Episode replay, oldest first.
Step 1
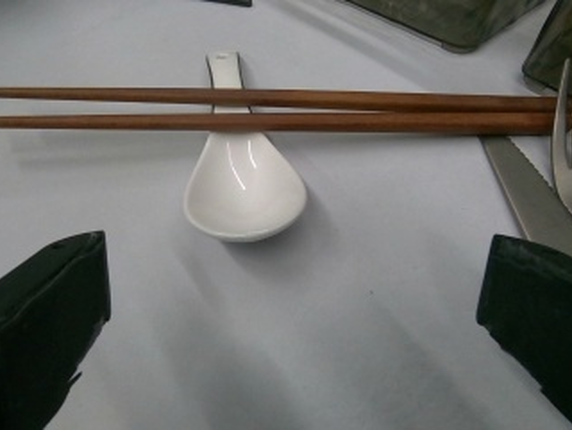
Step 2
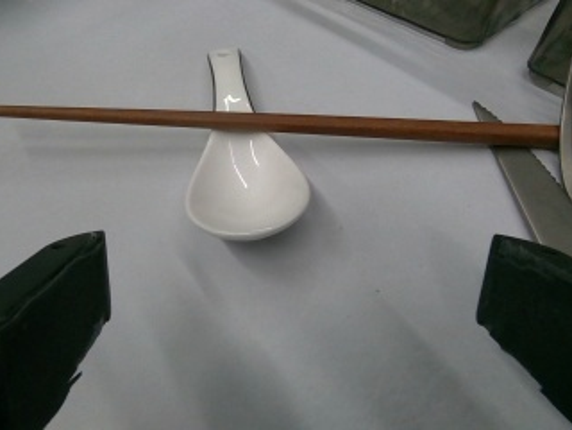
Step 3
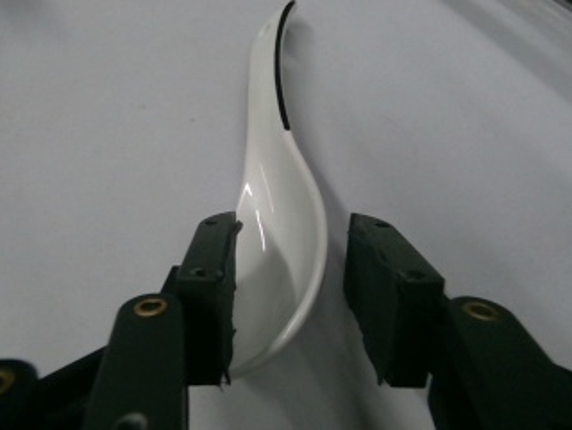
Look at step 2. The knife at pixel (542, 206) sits 14 centimeters from the camera.
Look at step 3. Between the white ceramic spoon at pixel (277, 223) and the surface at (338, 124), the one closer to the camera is the white ceramic spoon at pixel (277, 223).
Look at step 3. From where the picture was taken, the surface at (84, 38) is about 16 centimeters away.
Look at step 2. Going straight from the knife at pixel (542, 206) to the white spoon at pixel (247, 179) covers 10 centimeters.
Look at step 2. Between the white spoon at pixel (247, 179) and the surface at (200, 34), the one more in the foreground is the white spoon at pixel (247, 179).
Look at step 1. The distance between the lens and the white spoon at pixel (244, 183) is 14 centimeters.
